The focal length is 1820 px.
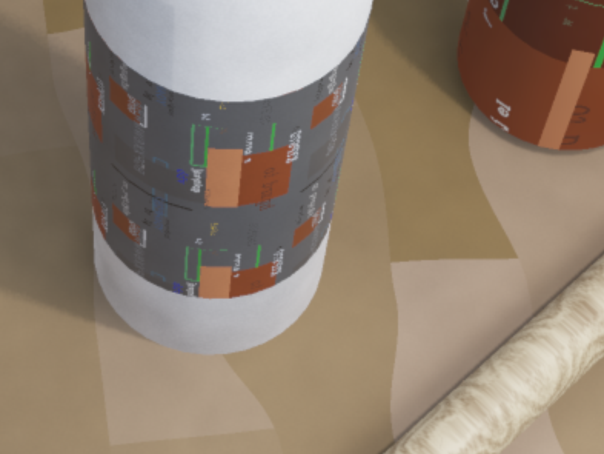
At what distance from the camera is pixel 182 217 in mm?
518

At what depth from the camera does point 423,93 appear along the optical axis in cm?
65.1

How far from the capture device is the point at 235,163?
49.1 cm

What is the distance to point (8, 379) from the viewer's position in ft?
1.919

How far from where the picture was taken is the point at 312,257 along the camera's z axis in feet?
1.876

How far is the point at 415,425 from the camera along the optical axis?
0.567 m

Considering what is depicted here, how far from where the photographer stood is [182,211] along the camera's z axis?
1.691 ft

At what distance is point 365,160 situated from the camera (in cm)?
63.5
